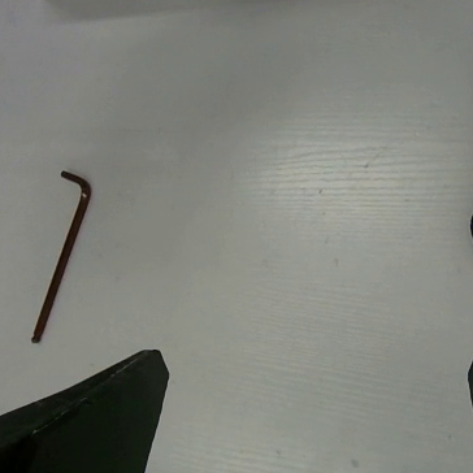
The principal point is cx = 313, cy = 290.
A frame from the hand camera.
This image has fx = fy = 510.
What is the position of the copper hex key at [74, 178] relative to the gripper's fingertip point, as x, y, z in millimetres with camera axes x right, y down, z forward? (-200, -114, 277)
